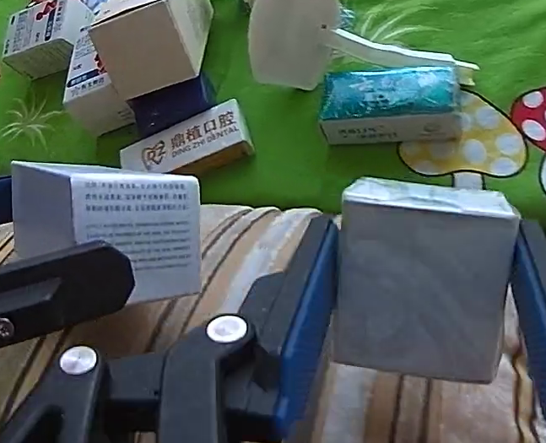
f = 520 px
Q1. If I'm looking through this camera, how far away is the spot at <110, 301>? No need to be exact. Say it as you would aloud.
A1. Thirteen centimetres

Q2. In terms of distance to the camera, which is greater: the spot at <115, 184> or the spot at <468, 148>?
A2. The spot at <468, 148>

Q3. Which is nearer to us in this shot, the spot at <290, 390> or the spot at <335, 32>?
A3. The spot at <290, 390>

